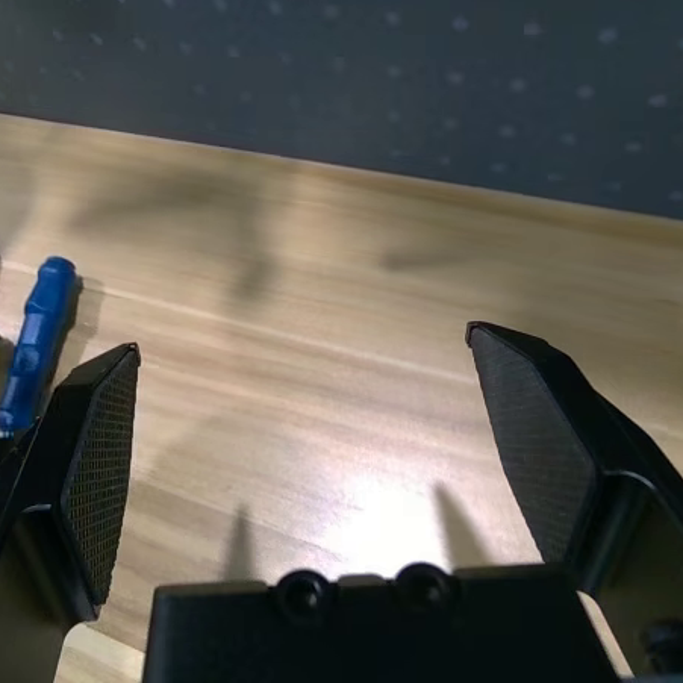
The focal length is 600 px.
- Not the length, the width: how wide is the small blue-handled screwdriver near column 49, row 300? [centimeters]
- Best guess: 1.6 centimeters.
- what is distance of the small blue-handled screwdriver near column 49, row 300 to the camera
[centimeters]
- The small blue-handled screwdriver near column 49, row 300 sits about 25.4 centimeters away.
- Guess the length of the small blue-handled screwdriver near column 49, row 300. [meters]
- Somewhere around 0.078 meters.
